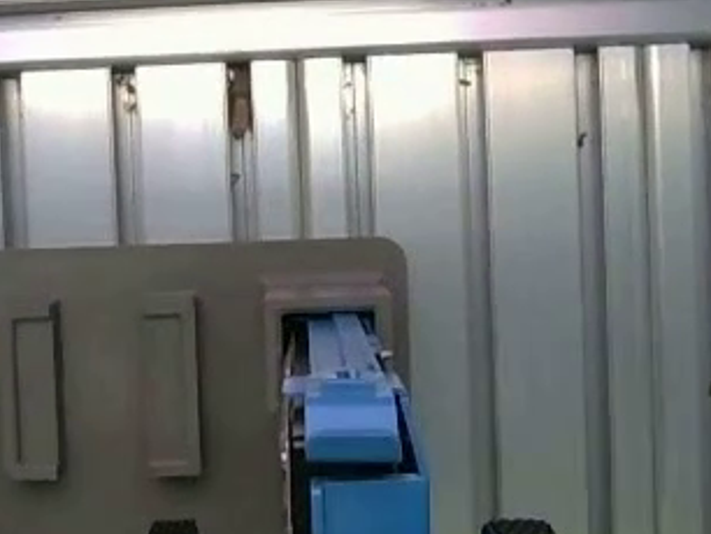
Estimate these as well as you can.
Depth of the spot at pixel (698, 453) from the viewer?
Its depth is about 33.6 cm.

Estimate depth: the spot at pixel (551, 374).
It's roughly 33.0 cm from the lens.

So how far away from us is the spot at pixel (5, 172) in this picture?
31.3 cm or so.

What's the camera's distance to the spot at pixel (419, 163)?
Depth: 32.0 cm.

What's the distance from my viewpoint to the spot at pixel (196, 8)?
The camera is 31.2 cm from the spot at pixel (196, 8).

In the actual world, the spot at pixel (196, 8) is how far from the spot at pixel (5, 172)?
I'd say 8.8 cm.

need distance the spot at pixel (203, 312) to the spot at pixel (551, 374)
Looks like 12.3 cm.

